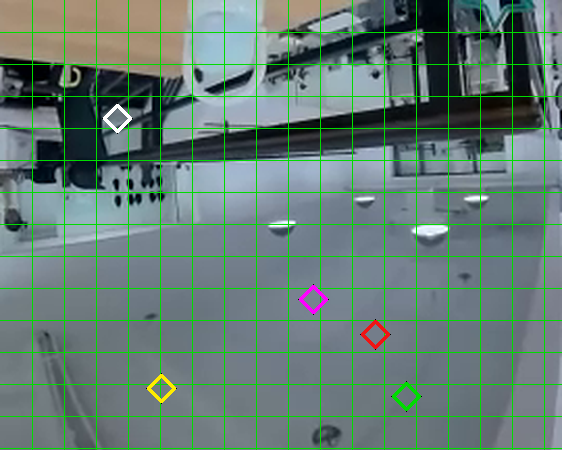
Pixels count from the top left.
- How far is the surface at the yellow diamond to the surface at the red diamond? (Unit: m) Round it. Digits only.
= 2.7
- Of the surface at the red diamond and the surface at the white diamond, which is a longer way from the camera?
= surface at the white diamond
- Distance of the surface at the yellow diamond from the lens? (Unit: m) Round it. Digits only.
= 3.8
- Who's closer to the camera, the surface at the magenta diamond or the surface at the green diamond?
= surface at the green diamond
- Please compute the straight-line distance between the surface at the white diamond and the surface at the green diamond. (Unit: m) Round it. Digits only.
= 6.0
